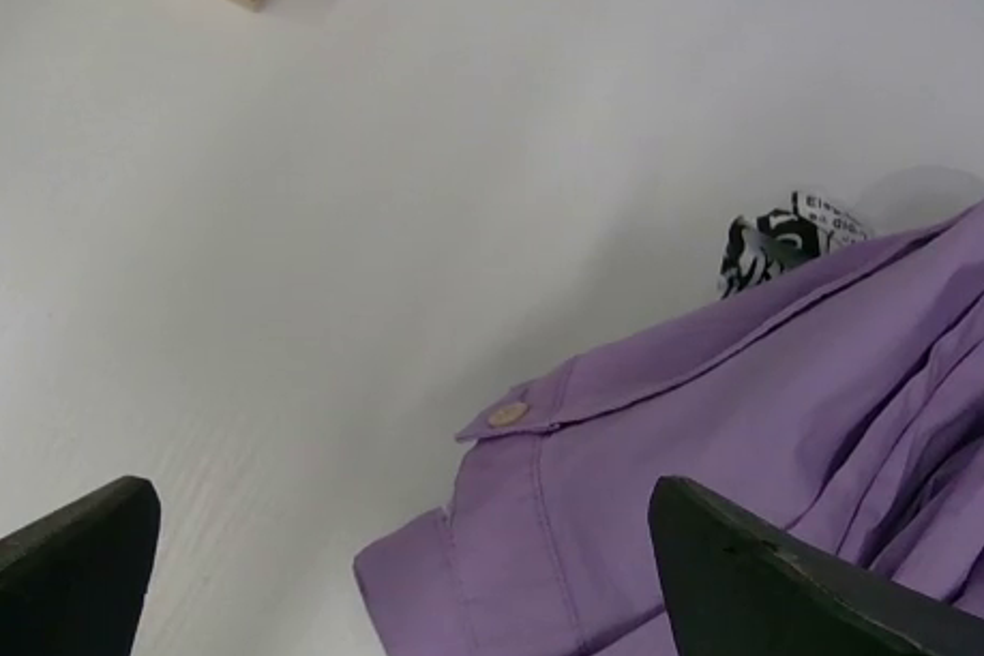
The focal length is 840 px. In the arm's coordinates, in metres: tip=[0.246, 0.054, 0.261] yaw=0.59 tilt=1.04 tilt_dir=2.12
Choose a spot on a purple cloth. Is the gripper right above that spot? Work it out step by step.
Purple cloth: at (897, 401)
Spot straight below the gripper: (368, 515)
Gap right in the image: about 0.146 m
Gap up in the image: about 0.031 m
Image right, in the arm's axes = (cos(yaw), sin(yaw)) = (cos(0.59), sin(0.59)) = (0.831, 0.556)
Image up, in the arm's axes = (-sin(yaw), cos(yaw)) = (-0.556, 0.831)
Move = gap right * image right + gap up * image up = 0.146 * (0.831, 0.556) + 0.031 * (-0.556, 0.831) = (0.104, 0.107) m
New position = tip + move = (0.246, 0.054) + (0.104, 0.107) = (0.350, 0.161) m
Length of the move = sqrt(0.104^2 + 0.107^2) = 0.149 m
Lined up (within 0.02 m)? 0.149 >= 0.02, so no
